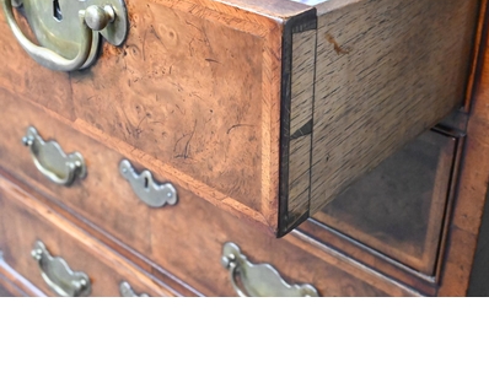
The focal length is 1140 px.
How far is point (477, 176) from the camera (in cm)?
96.6
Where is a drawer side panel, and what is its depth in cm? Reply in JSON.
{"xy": [392, 68], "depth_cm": 84.1}
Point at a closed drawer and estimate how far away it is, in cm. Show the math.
Position in the image: (397, 205)
Endpoints: (349, 252), (458, 144)
Span in pixels = √((458 - 349)² + (252 - 144)²) = 153 px
Actual span ≈ 13.5 cm
Depth = focal length · actual span / span in pixels = 1140 · 13.5 / 153 = 100.6 cm
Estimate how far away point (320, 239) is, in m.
1.057
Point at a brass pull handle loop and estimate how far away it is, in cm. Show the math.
Position in the image: (259, 278)
Endpoints: (221, 260), (318, 296)
Span in pixels = √((318 - 221)² + (296 - 260)²) = 103 px
Actual span ≈ 10.0 cm
Depth = focal length · actual span / span in pixels = 1140 · 10.0 / 103 = 110.7 cm
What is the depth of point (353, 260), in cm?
104.1
